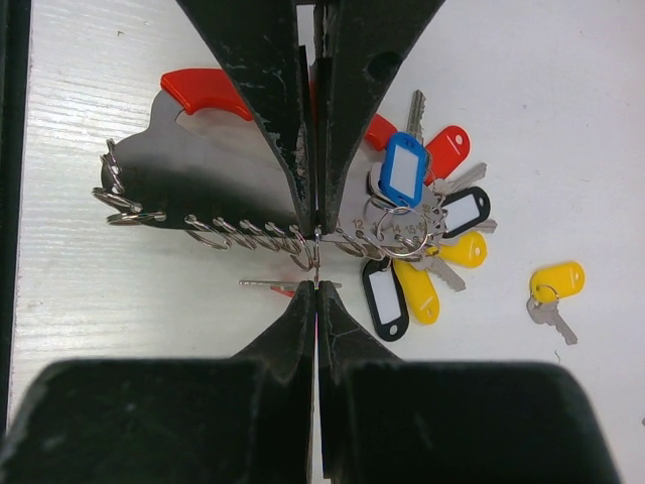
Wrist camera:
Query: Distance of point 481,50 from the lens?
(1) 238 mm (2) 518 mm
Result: 1
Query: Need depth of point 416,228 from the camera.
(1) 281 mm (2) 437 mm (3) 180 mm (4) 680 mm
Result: 3
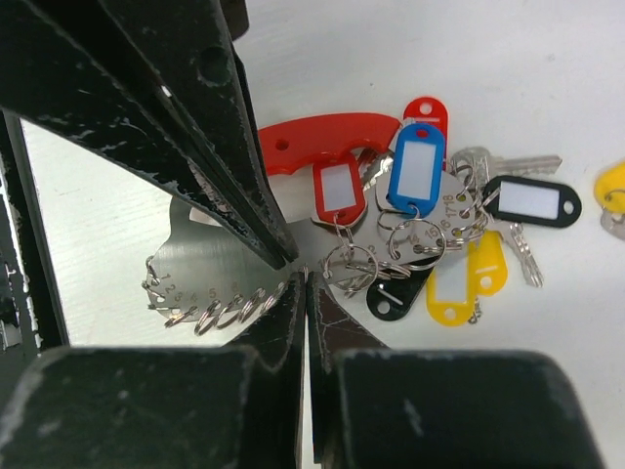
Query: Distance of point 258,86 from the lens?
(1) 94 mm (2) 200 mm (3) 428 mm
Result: 2
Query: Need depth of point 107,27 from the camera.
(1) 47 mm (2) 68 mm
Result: 2
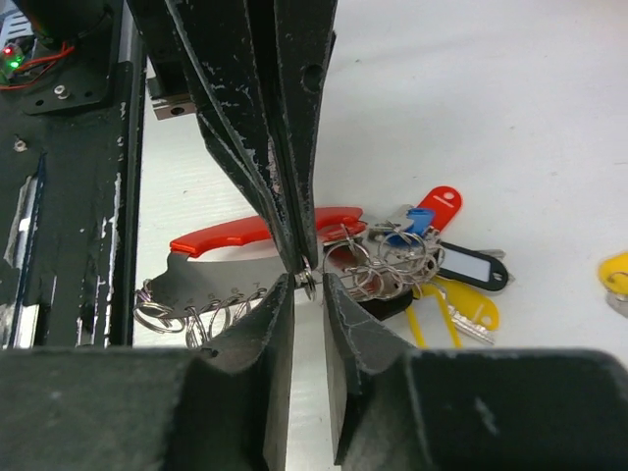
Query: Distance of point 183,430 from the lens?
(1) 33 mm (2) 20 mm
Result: 1
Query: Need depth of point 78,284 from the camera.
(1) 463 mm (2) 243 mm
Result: 2
